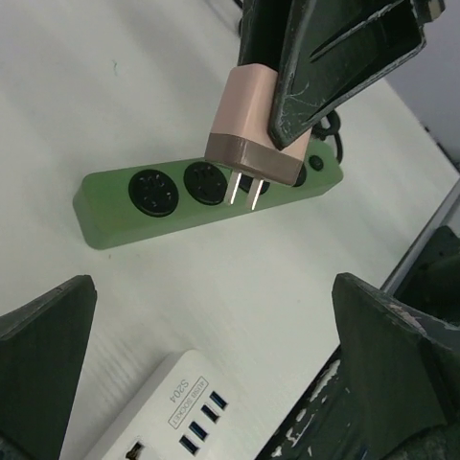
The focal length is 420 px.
When shrinking the frame from the right edge only, which survives the crop longest, the plug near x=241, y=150 or the power strip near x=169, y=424?
Answer: the power strip
Would pulling the plug toward the power strip mean dragging it to the right in the image?
Answer: no
If pixels are streamed from the bottom row upward, does the power strip arrive before the plug?
Answer: yes
